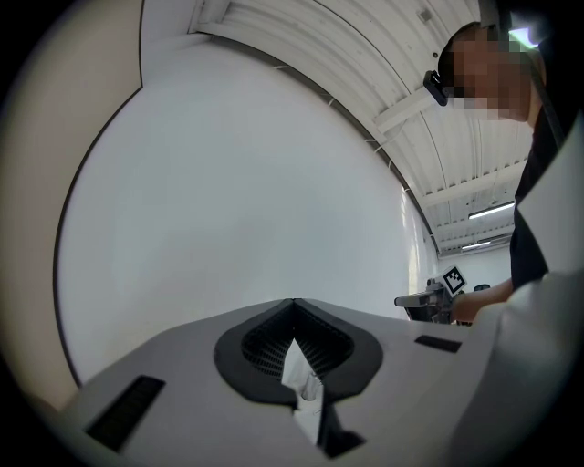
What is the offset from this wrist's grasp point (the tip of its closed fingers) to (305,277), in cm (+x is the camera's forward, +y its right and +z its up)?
(35.8, 3.9, -10.8)

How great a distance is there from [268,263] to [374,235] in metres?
0.75

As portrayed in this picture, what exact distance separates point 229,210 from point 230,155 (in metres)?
0.20

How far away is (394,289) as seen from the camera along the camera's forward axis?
88.2 cm

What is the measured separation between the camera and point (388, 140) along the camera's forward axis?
1208mm

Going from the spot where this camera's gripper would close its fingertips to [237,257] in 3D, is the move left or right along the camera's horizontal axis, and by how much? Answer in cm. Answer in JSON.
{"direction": "left", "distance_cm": 15.7}

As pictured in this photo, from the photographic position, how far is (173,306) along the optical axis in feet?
0.81

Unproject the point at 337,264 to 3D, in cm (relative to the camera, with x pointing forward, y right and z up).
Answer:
(57.2, 19.7, -14.0)

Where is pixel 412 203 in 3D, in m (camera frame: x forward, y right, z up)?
(2.090, 2.292, 0.532)

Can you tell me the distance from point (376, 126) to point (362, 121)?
170 millimetres

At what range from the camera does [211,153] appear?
1.237ft

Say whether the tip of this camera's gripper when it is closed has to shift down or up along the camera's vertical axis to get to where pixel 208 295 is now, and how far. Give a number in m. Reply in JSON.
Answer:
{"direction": "down", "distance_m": 0.106}

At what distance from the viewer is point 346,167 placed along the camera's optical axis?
2.753 ft

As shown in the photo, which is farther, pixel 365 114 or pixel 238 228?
pixel 365 114

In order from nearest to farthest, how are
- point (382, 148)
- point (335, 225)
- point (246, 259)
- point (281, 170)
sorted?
point (246, 259) < point (281, 170) < point (335, 225) < point (382, 148)

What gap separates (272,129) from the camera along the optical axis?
1.803ft

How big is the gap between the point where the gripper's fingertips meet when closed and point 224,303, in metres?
0.30

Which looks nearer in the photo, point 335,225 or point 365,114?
point 335,225

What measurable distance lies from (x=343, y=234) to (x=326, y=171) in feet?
1.13

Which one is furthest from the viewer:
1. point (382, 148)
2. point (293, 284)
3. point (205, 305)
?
point (382, 148)

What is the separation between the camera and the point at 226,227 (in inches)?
14.38

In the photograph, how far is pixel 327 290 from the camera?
51.0 centimetres

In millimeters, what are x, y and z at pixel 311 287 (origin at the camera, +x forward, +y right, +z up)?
(473, 72, -202)

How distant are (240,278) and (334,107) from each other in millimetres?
1688

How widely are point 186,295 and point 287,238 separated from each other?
339mm

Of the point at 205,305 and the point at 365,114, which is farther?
the point at 365,114

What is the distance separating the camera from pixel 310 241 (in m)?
0.52
